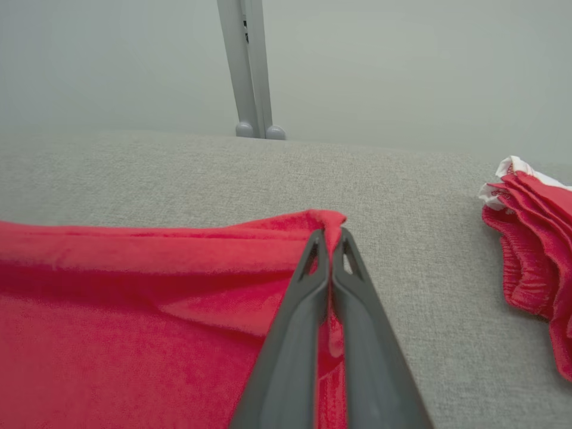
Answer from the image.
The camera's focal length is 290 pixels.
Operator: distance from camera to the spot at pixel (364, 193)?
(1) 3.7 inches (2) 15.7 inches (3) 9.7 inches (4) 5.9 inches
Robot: 3
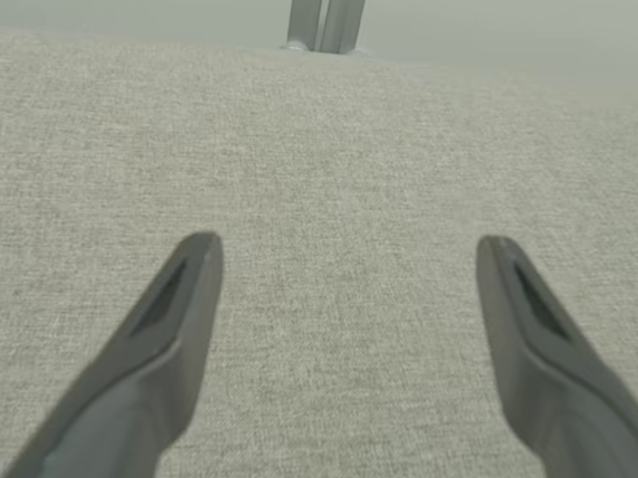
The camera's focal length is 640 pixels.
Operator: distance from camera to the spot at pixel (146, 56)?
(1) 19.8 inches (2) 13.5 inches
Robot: 2
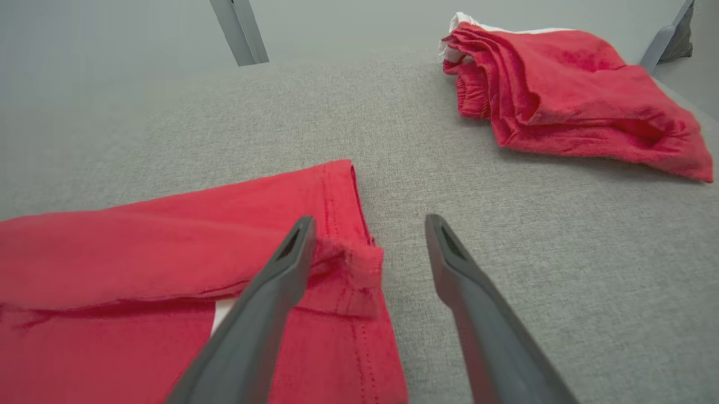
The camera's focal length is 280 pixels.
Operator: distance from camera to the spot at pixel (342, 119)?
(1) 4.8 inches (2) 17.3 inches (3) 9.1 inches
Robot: 3
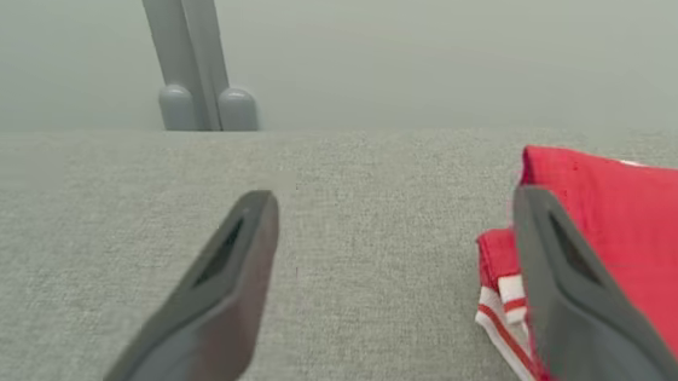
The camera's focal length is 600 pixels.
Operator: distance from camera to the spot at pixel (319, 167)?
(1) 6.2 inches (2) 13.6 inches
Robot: 2
